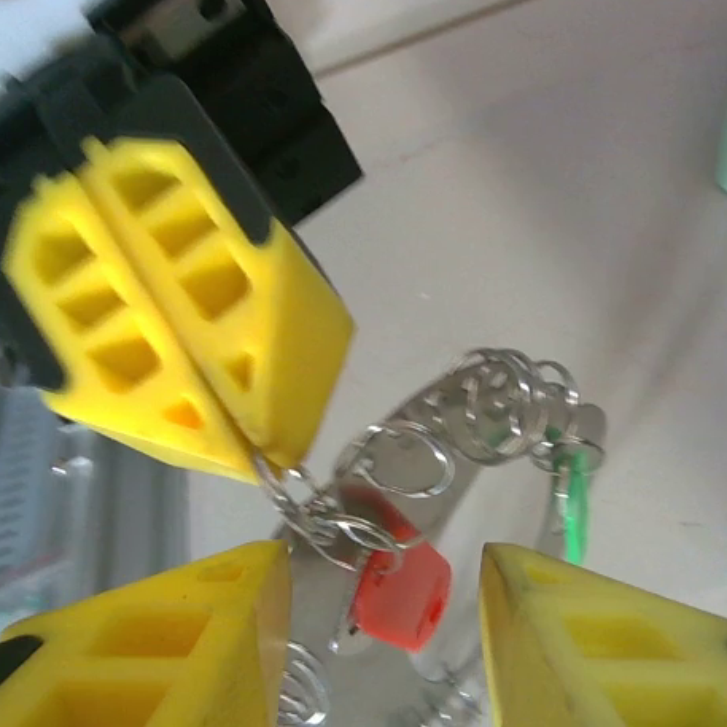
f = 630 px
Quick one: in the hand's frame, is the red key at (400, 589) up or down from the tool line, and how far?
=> down: 2.2 centimetres
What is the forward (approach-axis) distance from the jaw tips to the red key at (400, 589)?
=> about 1.7 centimetres
